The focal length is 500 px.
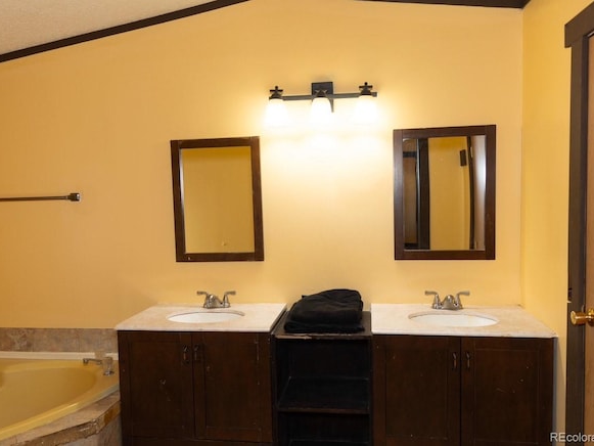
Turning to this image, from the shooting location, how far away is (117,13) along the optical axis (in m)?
2.55

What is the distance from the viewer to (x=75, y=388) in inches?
108

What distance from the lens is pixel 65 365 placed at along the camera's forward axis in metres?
2.81

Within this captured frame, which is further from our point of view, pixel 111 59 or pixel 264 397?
pixel 111 59

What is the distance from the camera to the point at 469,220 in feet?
8.43

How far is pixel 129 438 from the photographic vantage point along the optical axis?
240cm

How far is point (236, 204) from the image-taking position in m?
2.71

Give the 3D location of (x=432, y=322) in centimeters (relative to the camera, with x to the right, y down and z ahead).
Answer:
(67, 49, 249)

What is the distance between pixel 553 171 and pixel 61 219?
2.53 metres

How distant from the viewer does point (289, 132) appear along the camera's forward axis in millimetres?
2654

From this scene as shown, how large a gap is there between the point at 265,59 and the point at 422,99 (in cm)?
84

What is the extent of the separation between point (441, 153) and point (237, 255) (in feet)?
3.88

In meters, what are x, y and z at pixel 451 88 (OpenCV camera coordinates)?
(0.77, -0.67, 2.55)

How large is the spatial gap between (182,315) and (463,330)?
4.55 ft

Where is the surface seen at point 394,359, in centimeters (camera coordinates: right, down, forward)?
(42, 59, 219)

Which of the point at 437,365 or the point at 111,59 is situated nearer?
the point at 437,365

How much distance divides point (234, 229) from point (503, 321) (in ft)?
4.59

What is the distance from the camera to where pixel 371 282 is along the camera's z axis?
2.67 m

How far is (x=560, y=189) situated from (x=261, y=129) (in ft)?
4.73

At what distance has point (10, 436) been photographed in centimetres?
214

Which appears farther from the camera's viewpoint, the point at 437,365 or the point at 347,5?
the point at 347,5
